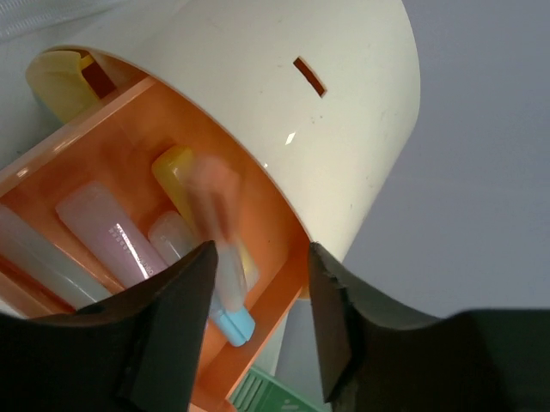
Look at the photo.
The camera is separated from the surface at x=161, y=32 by 15.0 cm.
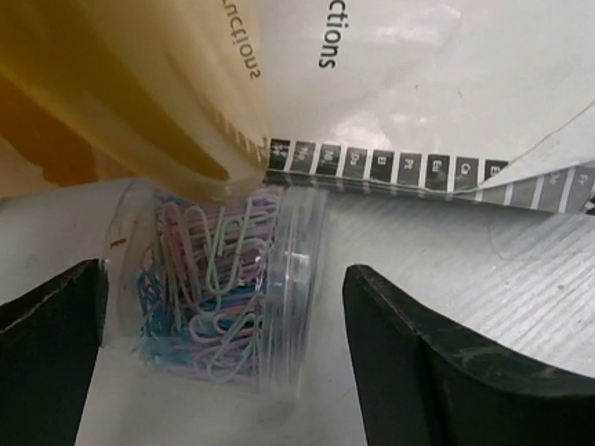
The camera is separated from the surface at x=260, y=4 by 18.6 cm.
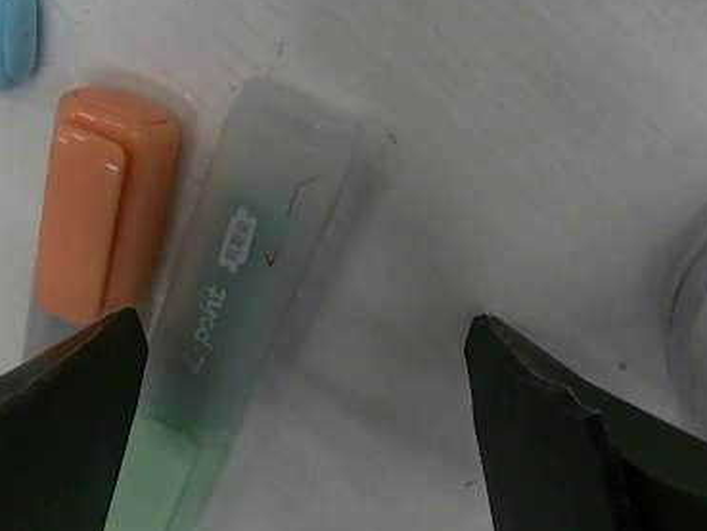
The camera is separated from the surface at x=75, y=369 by 11.3 cm.
